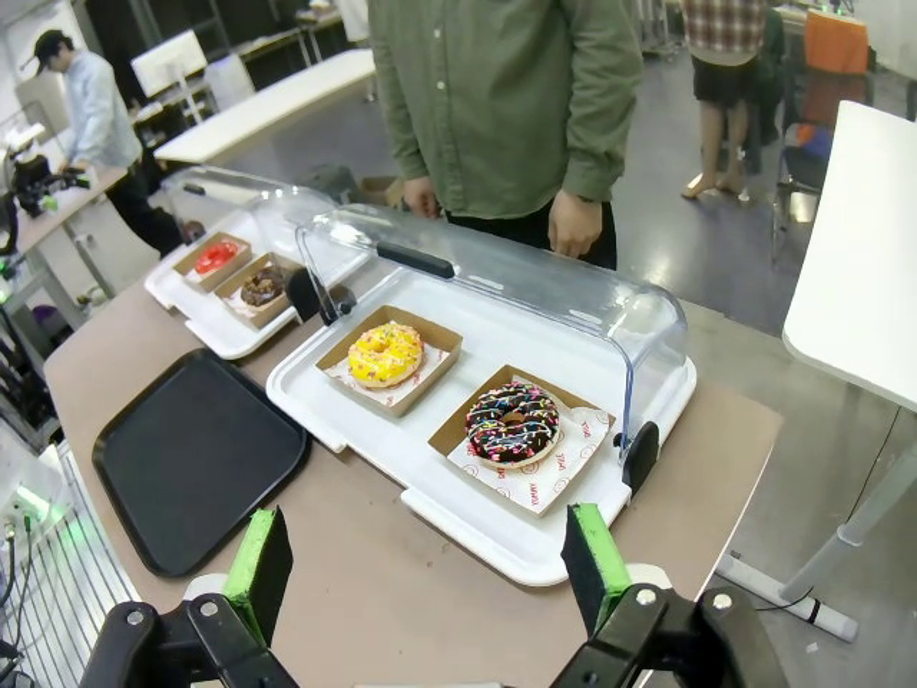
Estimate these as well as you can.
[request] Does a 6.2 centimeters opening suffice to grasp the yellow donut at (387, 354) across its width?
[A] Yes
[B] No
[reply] [B]
